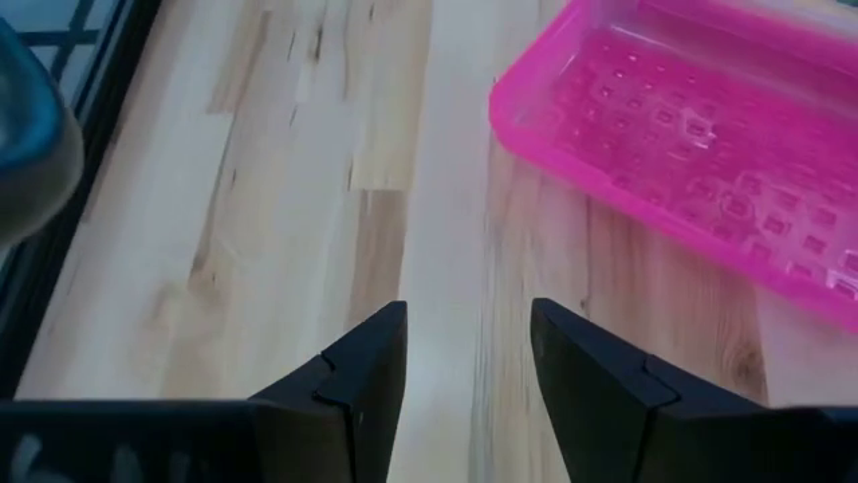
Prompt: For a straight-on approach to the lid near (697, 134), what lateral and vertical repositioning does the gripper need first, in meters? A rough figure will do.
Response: About 0.13m to the right and 0.03m up.

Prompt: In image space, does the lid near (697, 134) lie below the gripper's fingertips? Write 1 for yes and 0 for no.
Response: 0.

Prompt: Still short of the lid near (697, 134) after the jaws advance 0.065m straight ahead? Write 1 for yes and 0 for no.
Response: 1

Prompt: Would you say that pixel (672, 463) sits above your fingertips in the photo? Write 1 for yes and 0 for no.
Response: 0.

